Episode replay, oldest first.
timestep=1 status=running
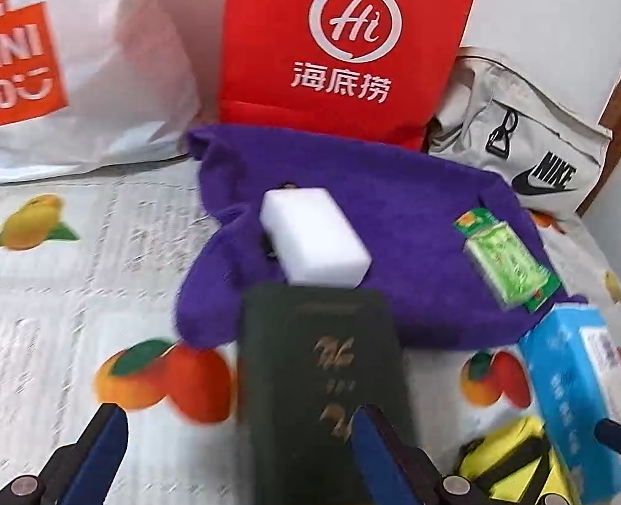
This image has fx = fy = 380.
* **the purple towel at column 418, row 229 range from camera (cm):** 35
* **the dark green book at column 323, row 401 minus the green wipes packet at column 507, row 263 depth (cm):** -16
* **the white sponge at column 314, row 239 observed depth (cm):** 25
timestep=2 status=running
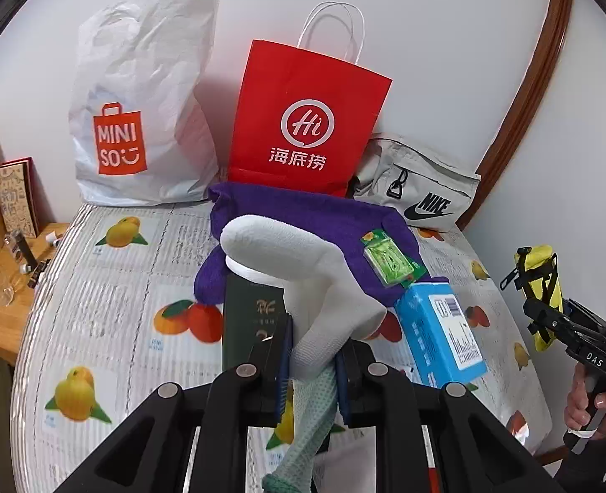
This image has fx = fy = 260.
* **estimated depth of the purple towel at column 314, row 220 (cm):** 45
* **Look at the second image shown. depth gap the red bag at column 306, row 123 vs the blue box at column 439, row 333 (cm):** 9
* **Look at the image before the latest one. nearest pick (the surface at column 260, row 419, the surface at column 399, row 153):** surface at column 260, row 419
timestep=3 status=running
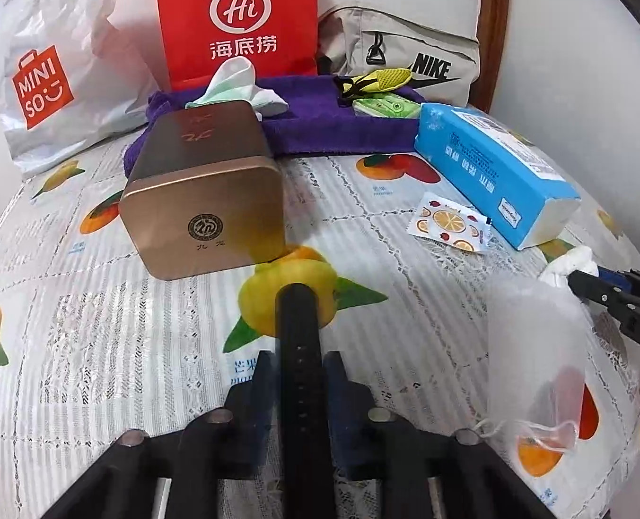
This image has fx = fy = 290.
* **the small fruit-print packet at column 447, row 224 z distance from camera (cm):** 20
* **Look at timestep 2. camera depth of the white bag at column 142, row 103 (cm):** 23
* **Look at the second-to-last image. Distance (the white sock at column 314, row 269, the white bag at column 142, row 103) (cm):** 29
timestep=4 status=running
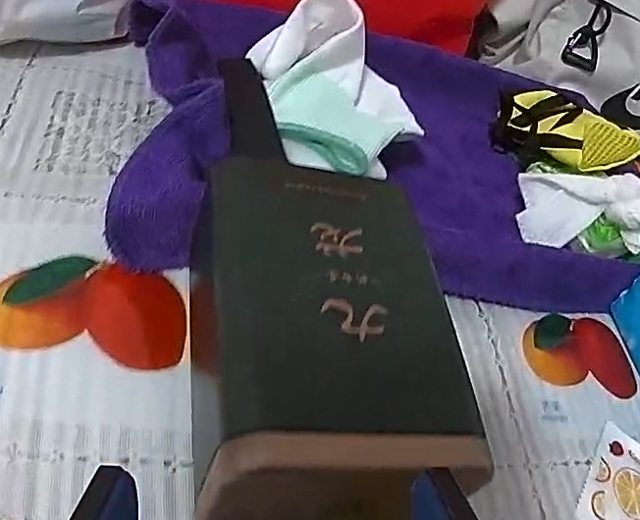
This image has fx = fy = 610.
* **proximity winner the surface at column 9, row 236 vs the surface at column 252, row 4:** surface at column 9, row 236
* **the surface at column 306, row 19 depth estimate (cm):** 31
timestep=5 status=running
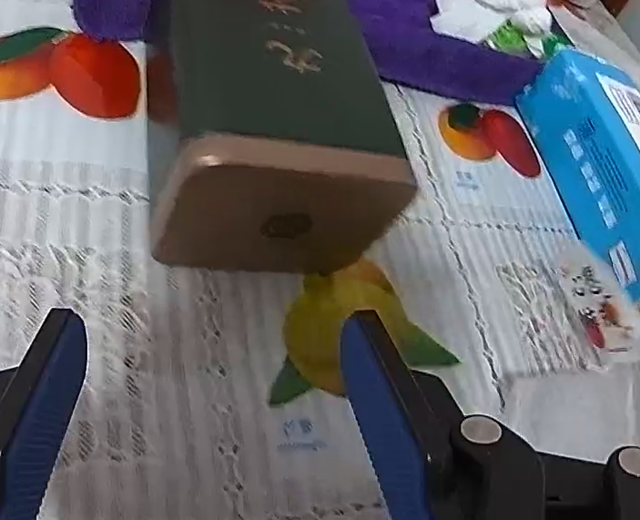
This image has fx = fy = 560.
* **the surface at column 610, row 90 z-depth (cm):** 31
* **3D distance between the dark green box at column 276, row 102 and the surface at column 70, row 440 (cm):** 12
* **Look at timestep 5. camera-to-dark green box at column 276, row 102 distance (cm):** 17
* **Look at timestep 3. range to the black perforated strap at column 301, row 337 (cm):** 12
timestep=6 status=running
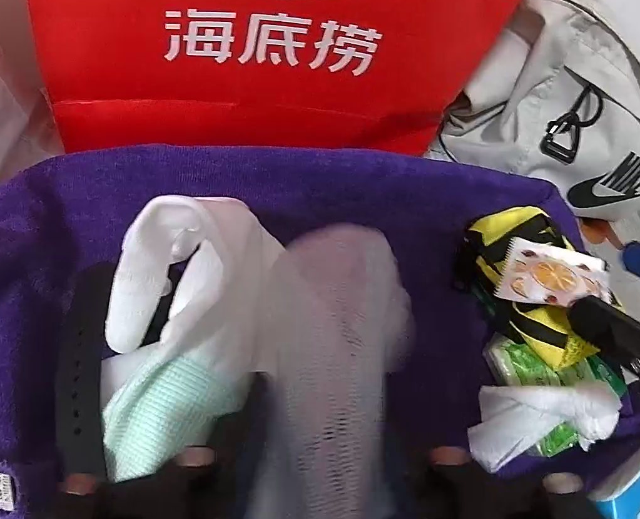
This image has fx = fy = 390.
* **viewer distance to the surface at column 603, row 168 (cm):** 24
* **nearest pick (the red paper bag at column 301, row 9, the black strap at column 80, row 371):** black strap
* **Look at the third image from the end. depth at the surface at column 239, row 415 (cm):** 15
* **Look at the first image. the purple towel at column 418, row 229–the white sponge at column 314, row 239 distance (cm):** 15
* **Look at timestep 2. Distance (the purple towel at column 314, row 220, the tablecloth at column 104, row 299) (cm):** 36
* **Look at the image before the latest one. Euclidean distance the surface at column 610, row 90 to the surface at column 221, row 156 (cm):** 27
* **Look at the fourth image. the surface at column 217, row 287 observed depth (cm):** 18
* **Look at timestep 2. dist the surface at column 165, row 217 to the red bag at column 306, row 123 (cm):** 26
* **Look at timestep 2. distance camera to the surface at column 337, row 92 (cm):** 34
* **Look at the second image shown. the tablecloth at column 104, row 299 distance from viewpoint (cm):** 24
